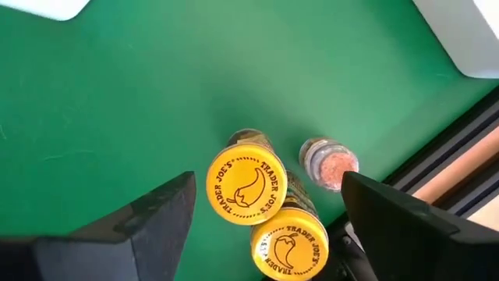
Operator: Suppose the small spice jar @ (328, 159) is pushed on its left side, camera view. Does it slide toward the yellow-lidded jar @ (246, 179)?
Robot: no
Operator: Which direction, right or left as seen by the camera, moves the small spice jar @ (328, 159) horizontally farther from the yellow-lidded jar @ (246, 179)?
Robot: right
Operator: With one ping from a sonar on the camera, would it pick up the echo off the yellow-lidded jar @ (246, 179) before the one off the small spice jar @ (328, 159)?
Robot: yes
